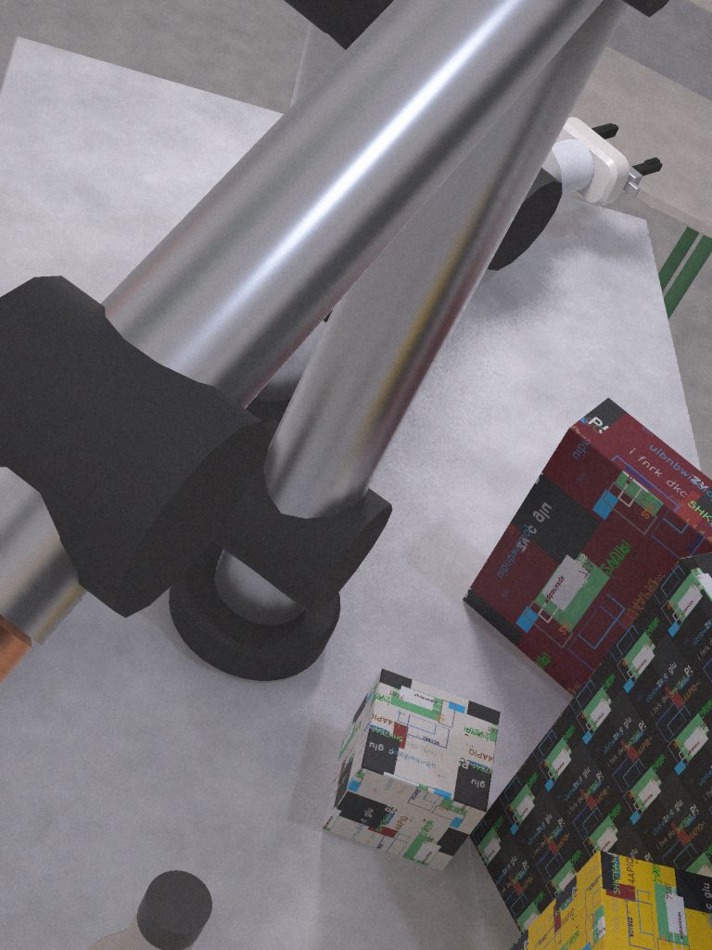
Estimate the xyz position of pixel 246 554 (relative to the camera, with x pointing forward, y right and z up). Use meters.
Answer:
(0.980, -0.072, -0.052)

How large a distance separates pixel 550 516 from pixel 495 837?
22.8cm

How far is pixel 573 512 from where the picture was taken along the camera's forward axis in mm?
1052

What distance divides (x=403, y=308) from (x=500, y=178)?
9.7 cm

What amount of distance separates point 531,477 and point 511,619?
0.184m

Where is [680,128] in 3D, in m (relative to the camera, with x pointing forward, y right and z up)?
(2.738, 0.593, 0.632)

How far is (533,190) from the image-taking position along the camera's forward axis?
132.7 cm

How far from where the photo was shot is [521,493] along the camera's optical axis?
1262 mm

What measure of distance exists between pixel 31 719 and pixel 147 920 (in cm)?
33.4

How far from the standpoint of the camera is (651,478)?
1.015 meters

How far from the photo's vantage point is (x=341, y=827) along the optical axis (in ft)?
3.194

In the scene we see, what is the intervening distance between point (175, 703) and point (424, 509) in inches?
11.68

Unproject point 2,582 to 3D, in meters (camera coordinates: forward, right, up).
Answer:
(0.530, -0.125, -0.038)

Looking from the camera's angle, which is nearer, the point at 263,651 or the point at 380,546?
the point at 263,651

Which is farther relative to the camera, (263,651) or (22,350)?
(263,651)

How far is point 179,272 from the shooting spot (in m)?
0.570

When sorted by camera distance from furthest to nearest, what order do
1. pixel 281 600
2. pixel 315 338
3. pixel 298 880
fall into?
pixel 315 338 > pixel 281 600 > pixel 298 880

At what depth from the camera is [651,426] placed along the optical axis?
138.2cm

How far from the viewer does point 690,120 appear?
109.12 inches

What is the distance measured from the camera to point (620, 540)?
1.037 meters

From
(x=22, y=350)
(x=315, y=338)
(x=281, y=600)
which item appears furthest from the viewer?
(x=315, y=338)

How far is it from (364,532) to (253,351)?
403 mm

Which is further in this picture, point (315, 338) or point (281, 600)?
point (315, 338)
